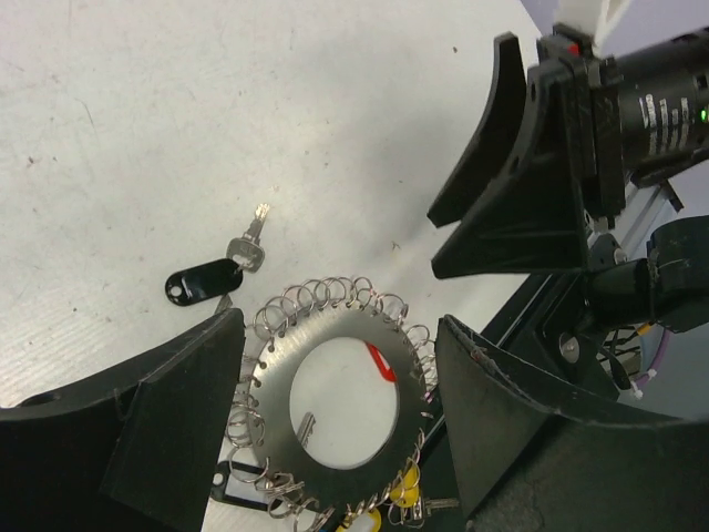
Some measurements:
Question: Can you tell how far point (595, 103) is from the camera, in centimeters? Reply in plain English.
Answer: The distance from the camera to point (595, 103) is 18.1 cm.

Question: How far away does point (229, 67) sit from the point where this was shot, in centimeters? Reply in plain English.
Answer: The camera sees point (229, 67) at a depth of 32.4 cm.

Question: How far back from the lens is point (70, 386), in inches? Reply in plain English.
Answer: The depth of point (70, 386) is 3.3 in.

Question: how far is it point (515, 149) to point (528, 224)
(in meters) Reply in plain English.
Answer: The vector from point (515, 149) to point (528, 224) has a length of 0.038 m.

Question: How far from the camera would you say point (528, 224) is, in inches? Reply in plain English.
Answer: The range from the camera to point (528, 224) is 8.6 in.

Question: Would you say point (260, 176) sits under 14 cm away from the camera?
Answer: no

